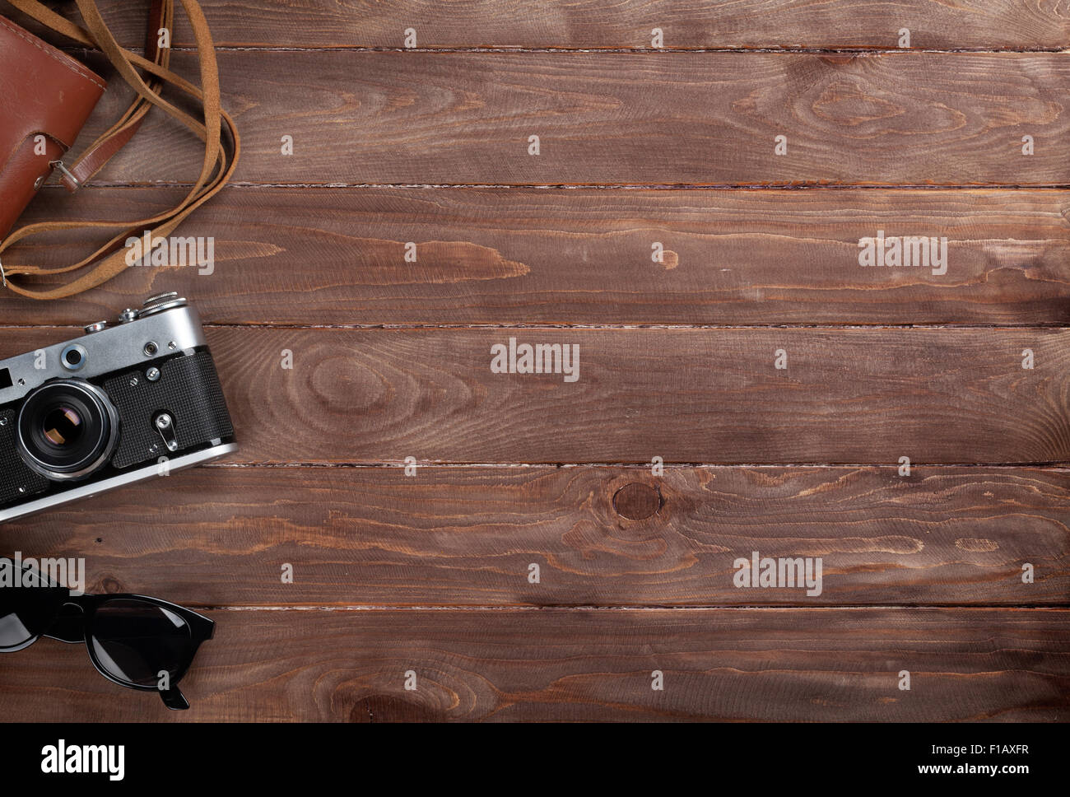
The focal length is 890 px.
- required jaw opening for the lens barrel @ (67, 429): 5.0 cm
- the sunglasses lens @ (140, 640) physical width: 5.1 cm
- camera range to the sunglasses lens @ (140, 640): 44.8 cm
